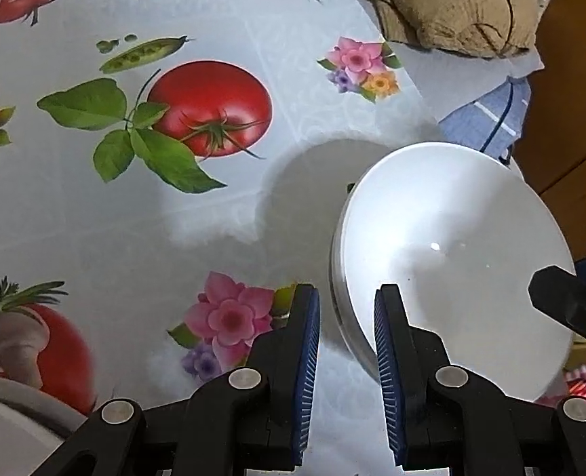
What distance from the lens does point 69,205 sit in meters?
0.175

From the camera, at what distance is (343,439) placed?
0.542 feet

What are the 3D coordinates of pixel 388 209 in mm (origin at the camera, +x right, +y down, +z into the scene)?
(37, -11, 159)

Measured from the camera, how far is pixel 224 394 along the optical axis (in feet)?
0.255

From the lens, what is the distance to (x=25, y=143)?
17.9 cm

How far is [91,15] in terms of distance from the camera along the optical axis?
0.219 m

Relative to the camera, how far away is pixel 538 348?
0.141 metres

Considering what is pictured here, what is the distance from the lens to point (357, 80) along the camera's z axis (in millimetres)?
247

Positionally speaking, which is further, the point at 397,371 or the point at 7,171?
the point at 7,171

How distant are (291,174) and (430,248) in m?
0.079

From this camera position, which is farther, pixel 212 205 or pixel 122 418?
pixel 212 205

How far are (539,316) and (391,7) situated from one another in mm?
477

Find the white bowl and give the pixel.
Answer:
(451,273)

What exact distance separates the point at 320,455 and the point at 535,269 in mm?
121

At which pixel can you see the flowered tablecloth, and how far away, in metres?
(7, 76), 0.188 metres

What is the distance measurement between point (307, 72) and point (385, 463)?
0.219m

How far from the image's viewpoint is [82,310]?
16.0 centimetres

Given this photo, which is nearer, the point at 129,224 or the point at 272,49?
the point at 129,224

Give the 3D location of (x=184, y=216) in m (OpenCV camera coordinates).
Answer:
(-0.050, -0.009, 0.188)
